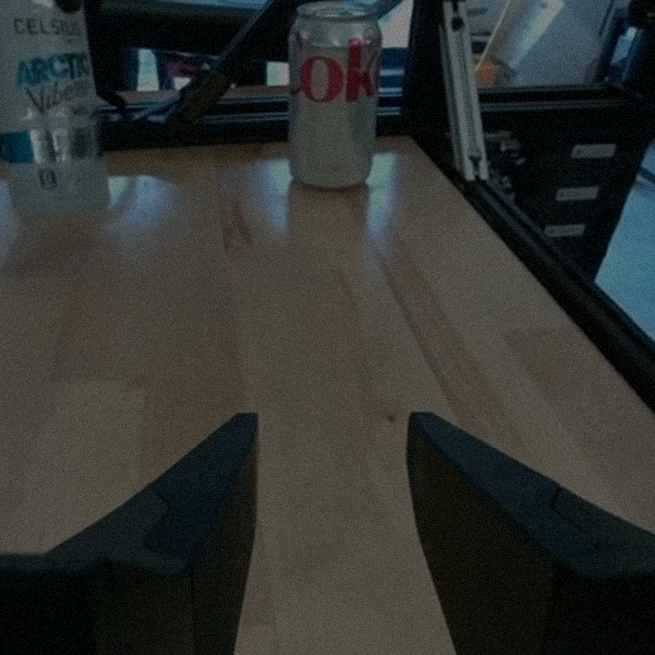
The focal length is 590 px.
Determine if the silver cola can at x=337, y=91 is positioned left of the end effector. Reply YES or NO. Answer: NO
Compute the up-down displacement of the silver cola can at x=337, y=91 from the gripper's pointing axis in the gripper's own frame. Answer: 7.4 centimeters up
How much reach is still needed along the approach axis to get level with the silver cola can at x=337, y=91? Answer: Roughly 33.9 centimeters
